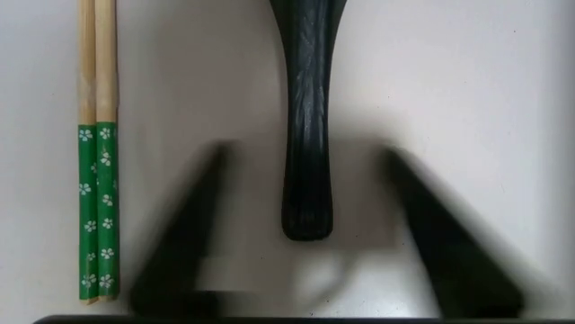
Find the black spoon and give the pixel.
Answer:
(305, 135)

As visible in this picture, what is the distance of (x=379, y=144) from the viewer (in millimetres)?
125
